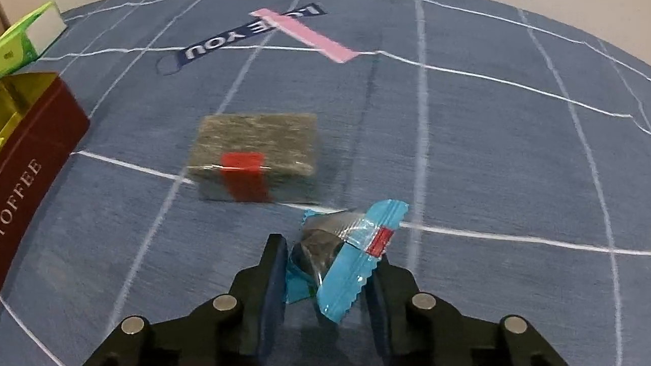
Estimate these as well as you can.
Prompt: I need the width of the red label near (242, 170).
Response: ~1.8cm

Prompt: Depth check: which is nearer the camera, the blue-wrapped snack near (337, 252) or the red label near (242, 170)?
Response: the blue-wrapped snack

